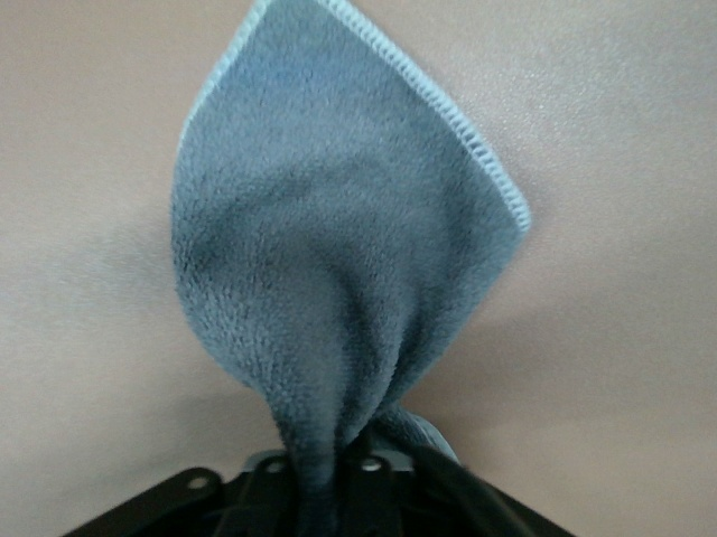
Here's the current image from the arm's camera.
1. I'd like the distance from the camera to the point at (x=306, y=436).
approx. 117 millimeters
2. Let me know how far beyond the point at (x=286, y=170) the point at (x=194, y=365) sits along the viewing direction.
approx. 25 millimeters
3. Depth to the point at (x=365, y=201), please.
approx. 141 millimeters
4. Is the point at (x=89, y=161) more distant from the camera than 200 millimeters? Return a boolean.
false
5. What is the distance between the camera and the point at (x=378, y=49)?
approx. 137 millimeters
